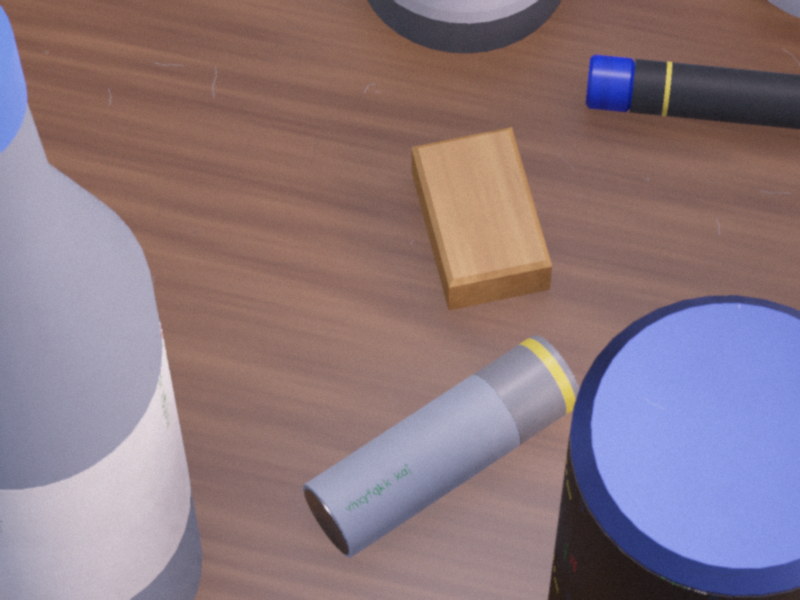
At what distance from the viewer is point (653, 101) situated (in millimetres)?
687

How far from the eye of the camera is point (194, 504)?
646mm

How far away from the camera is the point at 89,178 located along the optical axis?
68.9 centimetres

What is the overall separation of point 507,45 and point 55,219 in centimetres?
25.1

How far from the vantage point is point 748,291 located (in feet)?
2.208

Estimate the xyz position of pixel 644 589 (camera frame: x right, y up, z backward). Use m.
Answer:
(0.049, -0.058, -0.522)

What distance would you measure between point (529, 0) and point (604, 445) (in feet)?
0.671

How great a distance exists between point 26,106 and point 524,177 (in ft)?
0.783

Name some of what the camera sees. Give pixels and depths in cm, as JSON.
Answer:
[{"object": "block", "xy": [480, 218], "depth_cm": 66.5}]

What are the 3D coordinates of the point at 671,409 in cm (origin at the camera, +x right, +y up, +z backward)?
(5.4, -2.2, -52.3)

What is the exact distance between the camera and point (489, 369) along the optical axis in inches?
25.30

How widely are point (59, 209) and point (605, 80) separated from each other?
0.239 metres

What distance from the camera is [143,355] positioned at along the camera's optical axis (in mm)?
515

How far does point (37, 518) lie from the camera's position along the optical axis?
537mm

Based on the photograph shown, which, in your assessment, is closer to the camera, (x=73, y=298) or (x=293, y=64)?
(x=73, y=298)

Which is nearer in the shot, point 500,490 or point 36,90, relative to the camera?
point 500,490

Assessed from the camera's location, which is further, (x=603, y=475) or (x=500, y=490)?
(x=500, y=490)

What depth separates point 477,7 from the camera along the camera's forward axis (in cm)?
68.7
